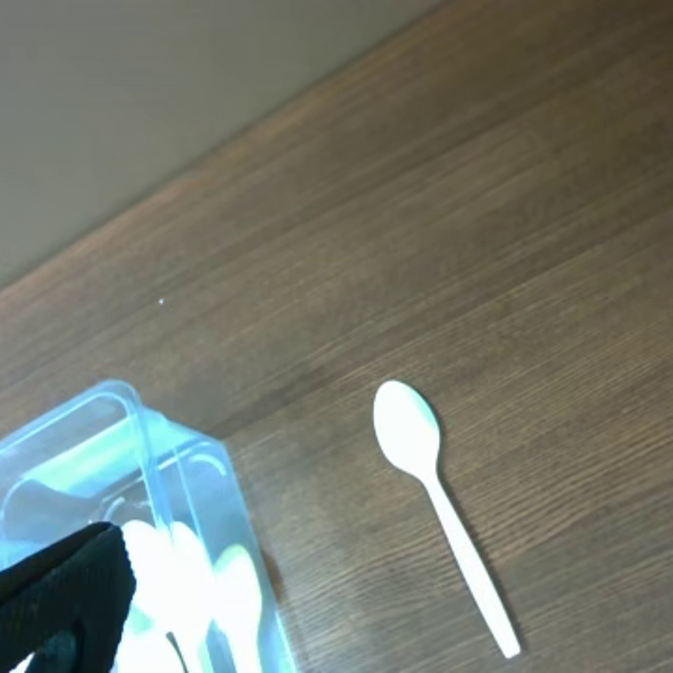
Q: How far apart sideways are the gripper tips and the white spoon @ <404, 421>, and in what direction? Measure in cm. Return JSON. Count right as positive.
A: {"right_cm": -1.3}
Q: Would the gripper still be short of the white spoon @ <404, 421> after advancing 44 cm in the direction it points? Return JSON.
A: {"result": false}
